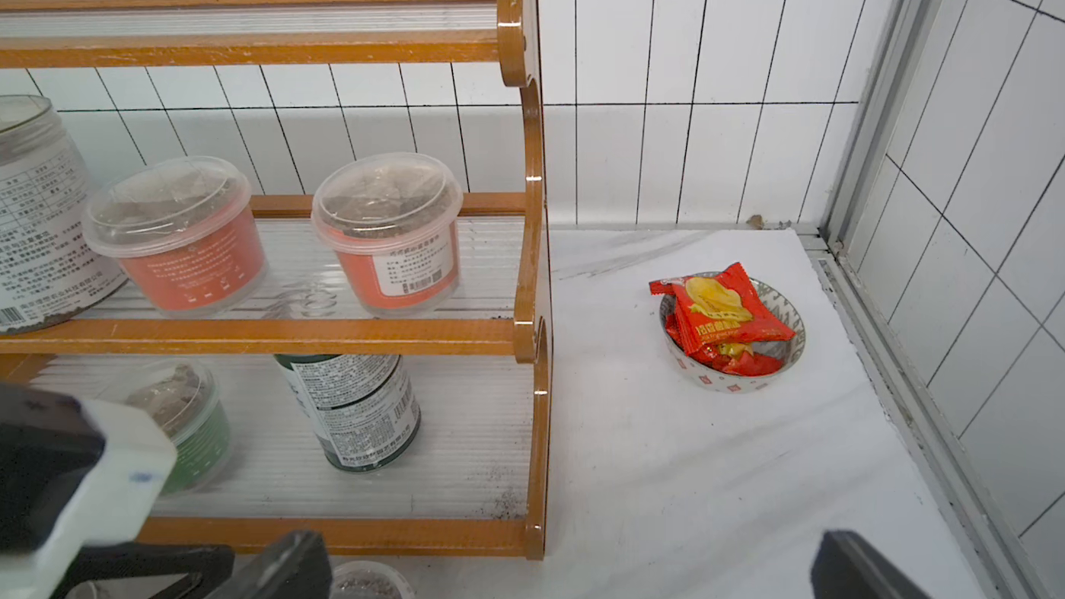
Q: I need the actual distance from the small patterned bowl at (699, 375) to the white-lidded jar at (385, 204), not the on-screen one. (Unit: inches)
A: 10.5 inches.
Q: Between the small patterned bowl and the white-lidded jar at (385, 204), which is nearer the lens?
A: The white-lidded jar.
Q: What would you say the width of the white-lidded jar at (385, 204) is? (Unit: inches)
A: 2.8 inches.
